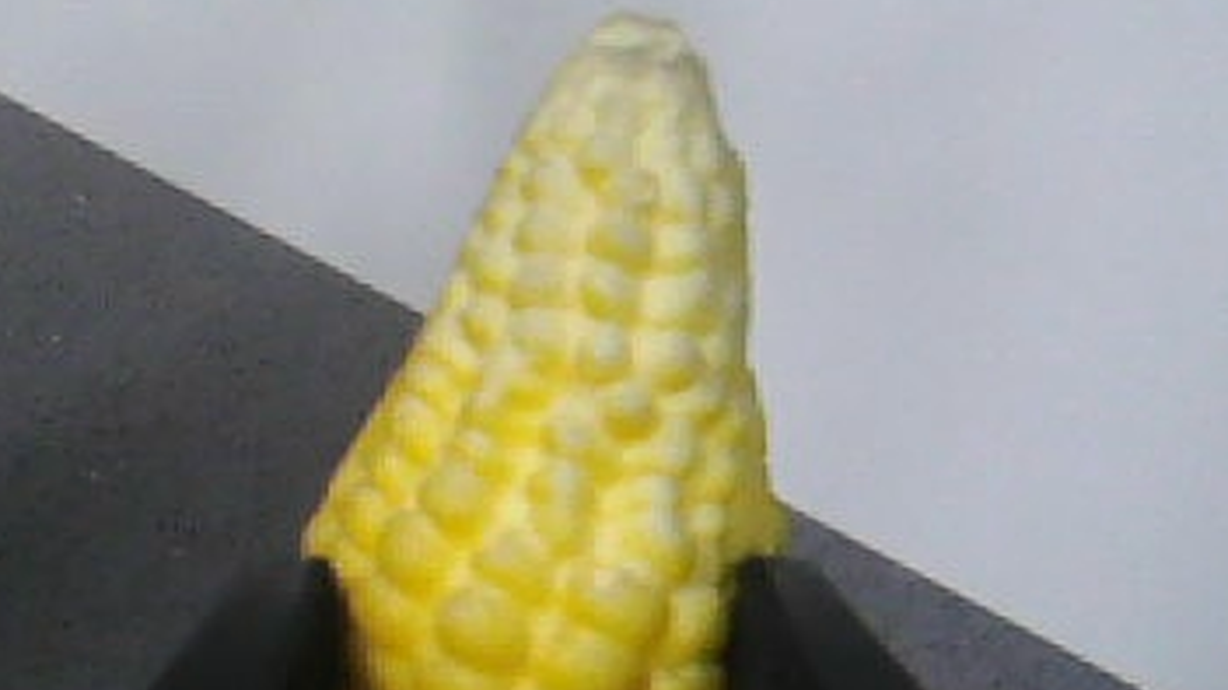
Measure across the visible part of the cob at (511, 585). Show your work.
Physical size ≈ 2.4 cm
Edge pixels: (342, 576), (726, 598)
Size in the image = √((726 − 342)² + (598 − 576)²) = 385 px
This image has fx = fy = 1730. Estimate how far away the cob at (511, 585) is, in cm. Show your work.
Depth = focal length × physical size ÷ size in the image = 1730 × 2.4 ÷ 385 = 10.8 cm
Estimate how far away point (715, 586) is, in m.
0.105
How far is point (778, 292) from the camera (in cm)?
59.5
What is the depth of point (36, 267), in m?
0.718
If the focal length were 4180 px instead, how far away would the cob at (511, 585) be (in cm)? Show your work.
Depth = focal length × physical size ÷ size in the image = 4180 × 2.4 ÷ 385 = 26.1 cm
